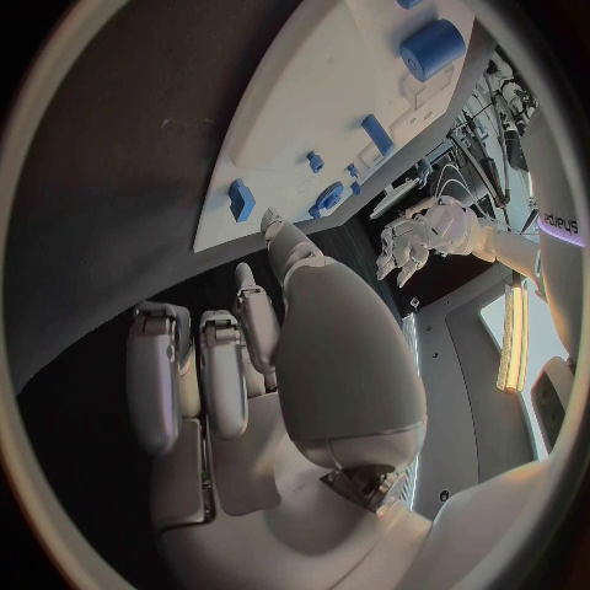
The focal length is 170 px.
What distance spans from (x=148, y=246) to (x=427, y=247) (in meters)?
0.488

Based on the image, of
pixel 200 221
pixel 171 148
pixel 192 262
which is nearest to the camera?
pixel 171 148

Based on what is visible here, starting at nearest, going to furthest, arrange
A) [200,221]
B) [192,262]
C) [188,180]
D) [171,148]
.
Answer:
[171,148] → [188,180] → [200,221] → [192,262]

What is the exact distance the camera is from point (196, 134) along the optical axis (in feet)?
0.248

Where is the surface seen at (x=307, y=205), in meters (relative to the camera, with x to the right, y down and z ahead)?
(0.033, -0.132, 0.290)

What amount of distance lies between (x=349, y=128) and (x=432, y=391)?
2.158 metres

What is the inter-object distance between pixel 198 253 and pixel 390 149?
248mm

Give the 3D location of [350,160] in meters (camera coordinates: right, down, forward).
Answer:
(0.092, -0.163, 0.211)

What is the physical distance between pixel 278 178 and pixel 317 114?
0.079 meters

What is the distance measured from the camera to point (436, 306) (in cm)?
230.3

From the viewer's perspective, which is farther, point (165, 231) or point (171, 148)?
point (165, 231)

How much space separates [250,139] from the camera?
0.278ft

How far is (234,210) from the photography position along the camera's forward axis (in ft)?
0.440

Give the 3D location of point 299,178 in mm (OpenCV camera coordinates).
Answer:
(11, -115, 187)

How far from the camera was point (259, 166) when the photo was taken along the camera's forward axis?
11.2 cm

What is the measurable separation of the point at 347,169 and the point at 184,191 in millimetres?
241

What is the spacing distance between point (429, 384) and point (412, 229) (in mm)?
1970

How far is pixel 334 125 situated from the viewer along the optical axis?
0.378 ft

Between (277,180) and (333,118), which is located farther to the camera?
(277,180)

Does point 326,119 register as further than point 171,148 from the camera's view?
Yes

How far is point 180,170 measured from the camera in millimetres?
89

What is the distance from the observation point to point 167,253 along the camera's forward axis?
0.510ft

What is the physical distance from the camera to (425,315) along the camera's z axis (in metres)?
2.423
